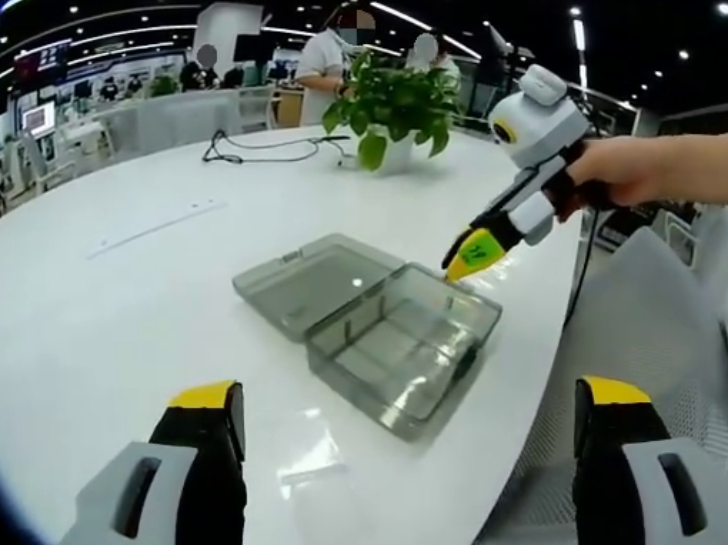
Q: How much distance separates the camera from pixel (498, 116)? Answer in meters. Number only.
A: 0.210
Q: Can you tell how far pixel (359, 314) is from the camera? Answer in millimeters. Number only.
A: 289
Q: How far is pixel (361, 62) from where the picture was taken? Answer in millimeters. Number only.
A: 638
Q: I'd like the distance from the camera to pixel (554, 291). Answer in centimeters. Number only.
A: 38.8
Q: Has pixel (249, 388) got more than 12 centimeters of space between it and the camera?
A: Yes
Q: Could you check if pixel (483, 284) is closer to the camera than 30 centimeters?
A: No
